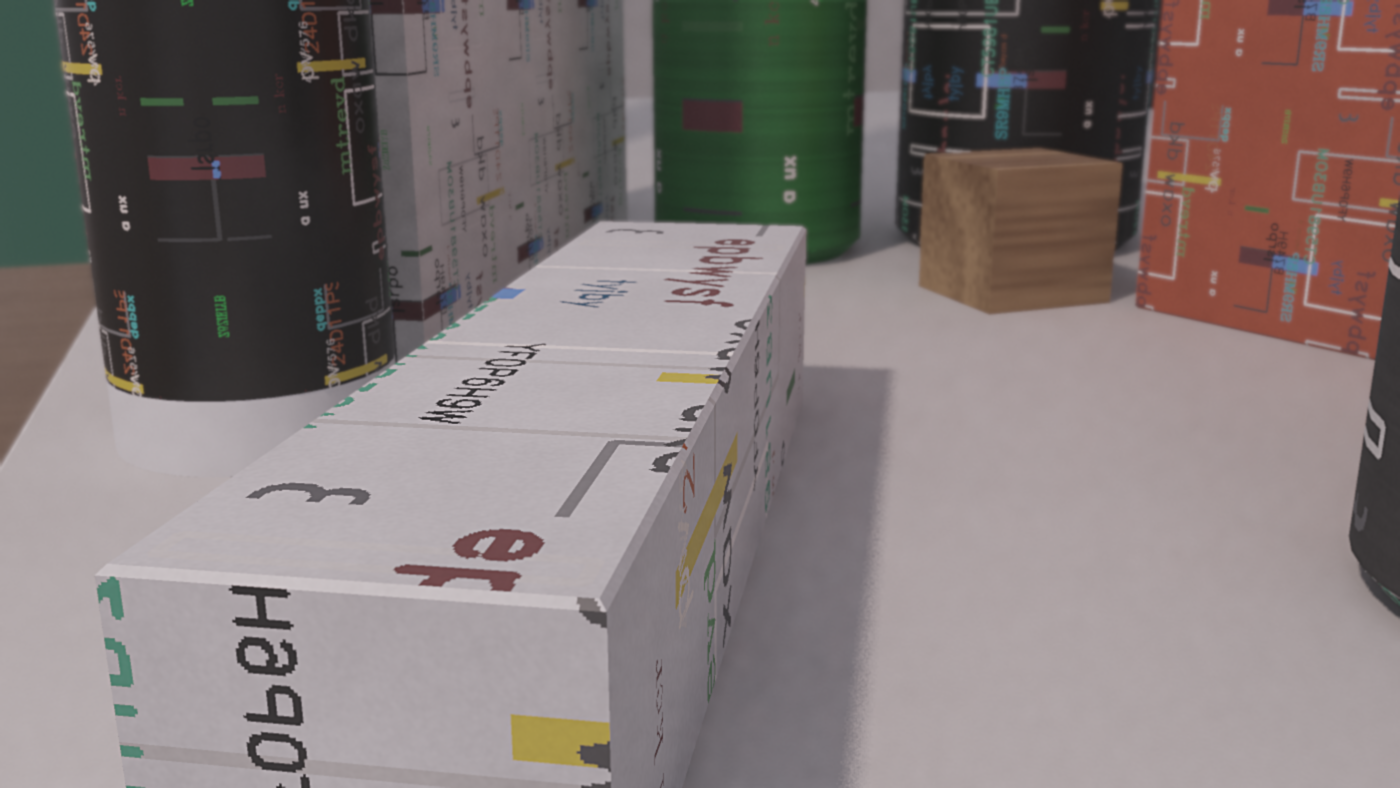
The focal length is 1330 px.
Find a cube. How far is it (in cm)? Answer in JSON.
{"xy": [1019, 229], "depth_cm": 37.5}
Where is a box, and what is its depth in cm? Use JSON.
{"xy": [484, 541], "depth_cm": 12.2}
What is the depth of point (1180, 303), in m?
0.373
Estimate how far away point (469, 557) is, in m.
0.118
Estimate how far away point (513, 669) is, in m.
0.113
